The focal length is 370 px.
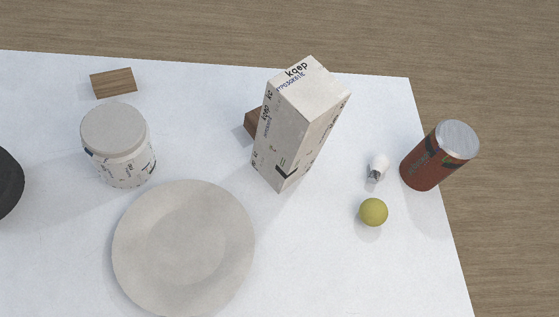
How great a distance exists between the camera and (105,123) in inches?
17.91

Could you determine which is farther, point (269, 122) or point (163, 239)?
point (163, 239)

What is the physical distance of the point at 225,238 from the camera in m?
0.52

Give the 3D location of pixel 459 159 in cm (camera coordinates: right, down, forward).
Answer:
(24.6, 0.1, 50.7)

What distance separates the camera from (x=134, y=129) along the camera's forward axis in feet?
1.50

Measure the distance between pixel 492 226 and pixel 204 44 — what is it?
1.26 metres

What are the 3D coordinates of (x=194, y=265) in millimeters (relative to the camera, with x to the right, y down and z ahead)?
(-113, 141, 493)

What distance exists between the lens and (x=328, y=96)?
1.350 feet

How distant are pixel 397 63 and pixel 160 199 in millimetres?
1359

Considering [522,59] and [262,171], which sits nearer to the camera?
[262,171]

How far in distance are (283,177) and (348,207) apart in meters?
0.13

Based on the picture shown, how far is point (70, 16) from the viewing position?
142.0cm

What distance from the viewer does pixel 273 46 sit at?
1.52 meters

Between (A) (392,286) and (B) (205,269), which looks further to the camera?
(A) (392,286)

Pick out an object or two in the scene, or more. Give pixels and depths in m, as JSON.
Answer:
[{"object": "bulb", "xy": [378, 167], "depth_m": 0.587}, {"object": "can", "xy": [439, 154], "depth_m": 0.519}, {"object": "block", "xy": [113, 82], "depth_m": 0.580}, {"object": "box", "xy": [296, 121], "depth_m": 0.410}]

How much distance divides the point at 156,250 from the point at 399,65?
55.06 inches

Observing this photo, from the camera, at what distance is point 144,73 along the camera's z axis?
2.054 ft

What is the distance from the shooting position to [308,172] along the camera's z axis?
592 millimetres
